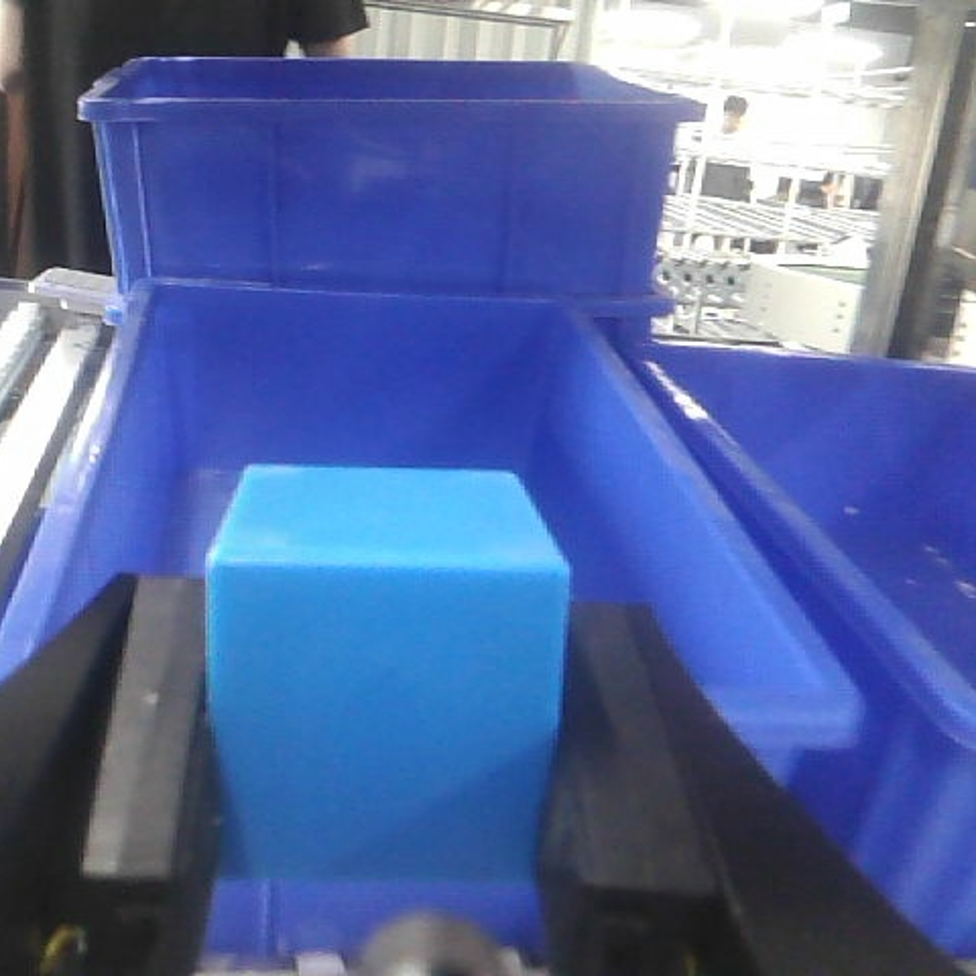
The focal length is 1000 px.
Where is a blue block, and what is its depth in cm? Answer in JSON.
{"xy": [389, 600], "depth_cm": 9.6}
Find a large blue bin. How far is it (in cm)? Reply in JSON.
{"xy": [222, 381], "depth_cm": 78.3}
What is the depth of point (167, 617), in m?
0.107
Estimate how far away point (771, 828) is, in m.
0.078
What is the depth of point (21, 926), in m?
0.071
